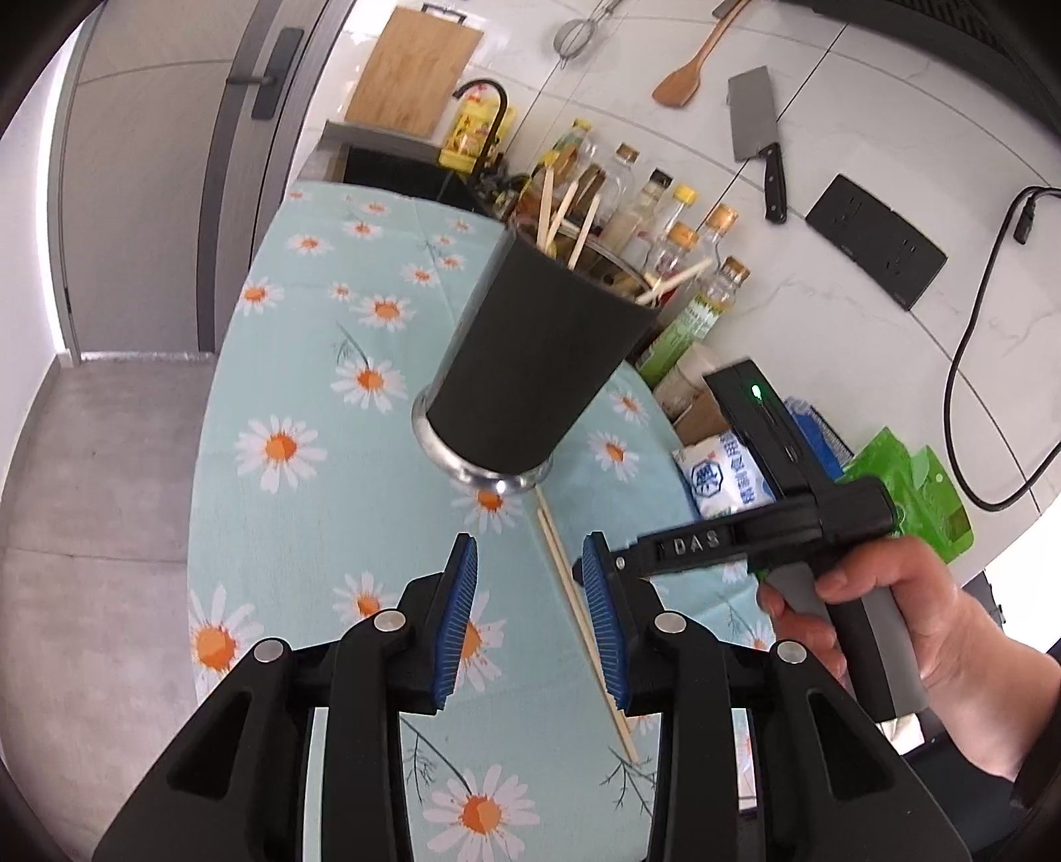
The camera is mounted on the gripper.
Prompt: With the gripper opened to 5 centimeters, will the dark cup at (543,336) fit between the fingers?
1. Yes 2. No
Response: 2. No

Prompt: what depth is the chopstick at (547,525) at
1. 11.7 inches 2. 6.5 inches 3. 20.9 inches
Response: 1. 11.7 inches

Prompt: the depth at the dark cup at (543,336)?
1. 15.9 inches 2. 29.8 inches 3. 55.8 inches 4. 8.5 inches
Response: 4. 8.5 inches

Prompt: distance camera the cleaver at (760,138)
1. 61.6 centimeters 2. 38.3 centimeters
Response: 2. 38.3 centimeters

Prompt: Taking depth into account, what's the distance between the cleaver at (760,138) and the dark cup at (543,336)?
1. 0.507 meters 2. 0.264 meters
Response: 1. 0.507 meters

